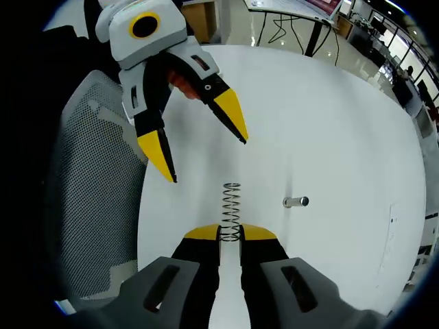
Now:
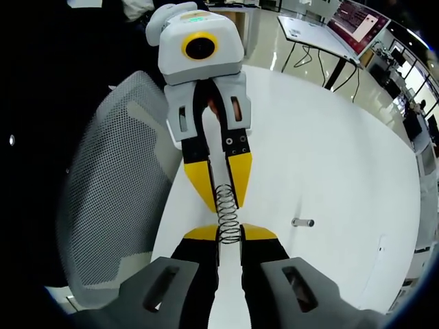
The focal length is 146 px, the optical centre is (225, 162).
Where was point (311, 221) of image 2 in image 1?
[305, 198]
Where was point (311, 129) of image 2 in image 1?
[292, 96]
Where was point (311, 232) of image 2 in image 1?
[307, 210]
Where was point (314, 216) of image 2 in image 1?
[308, 193]
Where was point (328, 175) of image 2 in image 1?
[320, 143]
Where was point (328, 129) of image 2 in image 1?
[311, 94]
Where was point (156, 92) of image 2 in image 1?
[114, 88]
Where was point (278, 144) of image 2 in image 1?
[254, 117]
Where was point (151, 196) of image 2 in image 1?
[128, 195]
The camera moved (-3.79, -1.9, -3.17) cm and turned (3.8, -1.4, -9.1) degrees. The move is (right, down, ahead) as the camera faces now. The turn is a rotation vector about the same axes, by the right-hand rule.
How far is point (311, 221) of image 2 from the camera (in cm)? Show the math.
Match in image 1: (305, 198)
Lens distortion: too large to triangulate
Depth ≈ 17.3 cm
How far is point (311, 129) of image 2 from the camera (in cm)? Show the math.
Match in image 1: (292, 96)
Lens distortion: too large to triangulate
Depth ≈ 29.7 cm
